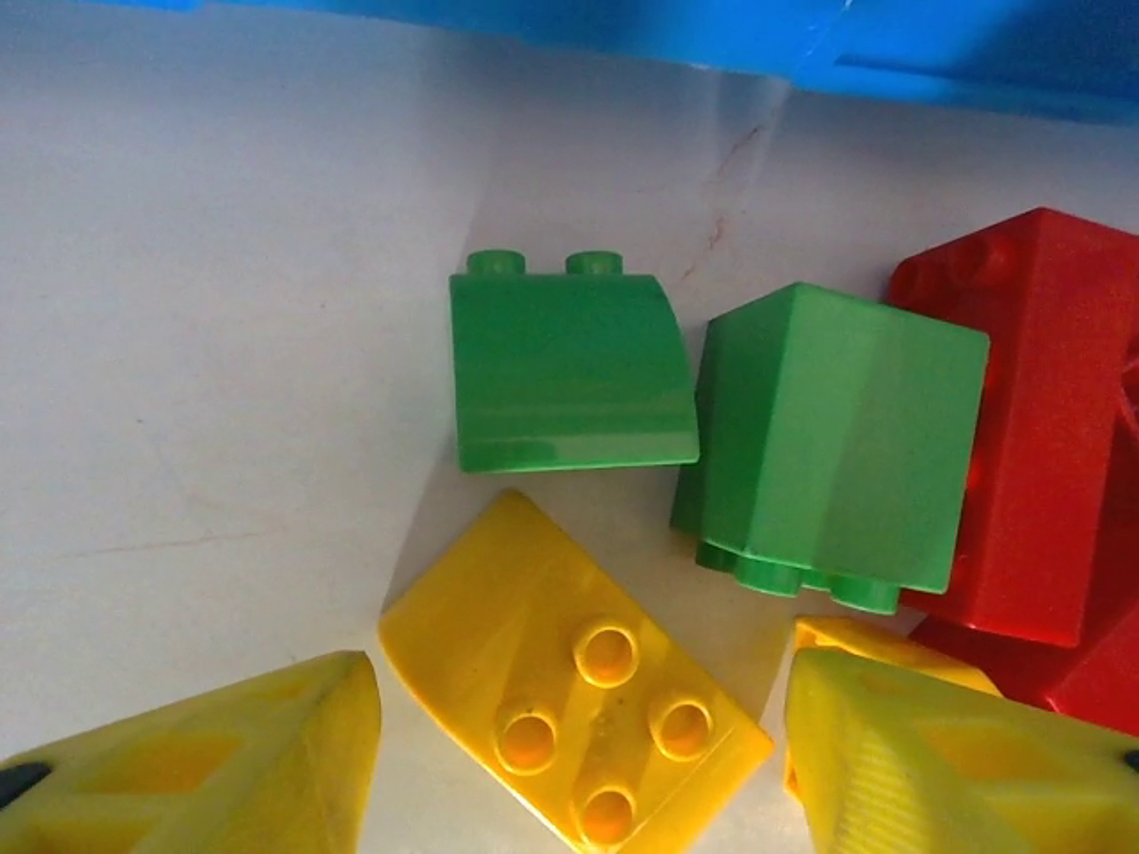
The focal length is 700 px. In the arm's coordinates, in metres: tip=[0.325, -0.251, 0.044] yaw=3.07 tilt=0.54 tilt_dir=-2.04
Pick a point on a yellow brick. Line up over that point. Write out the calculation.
Yellow brick: at (570, 685)
Spot straight below the gripper: (571, 671)
Offset right in the picture ≈ 0.000 m
Offset up in the picture ≈ -0.002 m
Picture right, in the arm's axes = (cos(yaw), sin(yaw)) = (cos(3.07), sin(3.07)) = (-0.997, 0.072)
Picture up, in the arm's axes = (-sin(yaw), cos(yaw)) = (-0.072, -0.997)
Move = offset right · picture right + offset up · picture up = 0.000 · (-0.997, 0.072) + (-0.002) · (-0.072, -0.997) = (0.000, 0.002) m
New position = tip + move = (0.325, -0.251) + (0.000, 0.002) = (0.325, -0.249) m
Distance to move = √(0.000² + 0.002²) = 0.002 m
Lined up before the move (within 0.02 m)? 0.002 < 0.02, so yes
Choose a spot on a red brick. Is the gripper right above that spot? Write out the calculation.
Red brick: at (1033, 429)
Spot straight below the gripper: (571, 671)
Offset right in the picture ≈ 0.067 m
Offset up in the picture ≈ 0.034 m
Picture right, in the arm's axes = (cos(yaw), sin(yaw)) = (cos(3.07), sin(3.07)) = (-0.997, 0.072)
Picture up, in the arm's axes = (-sin(yaw), cos(yaw)) = (-0.072, -0.997)
Move = offset right · picture right + offset up · picture up = 0.067 · (-0.997, 0.072) + 0.034 · (-0.072, -0.997) = (-0.069, -0.029) m
New position = tip + move = (0.325, -0.251) + (-0.069, -0.029) = (0.256, -0.280) m
Distance to move = √((-0.069)² + (-0.029)²) = 0.075 m
Lined up (within 0.02 m)? 0.075 ≥ 0.02, so no
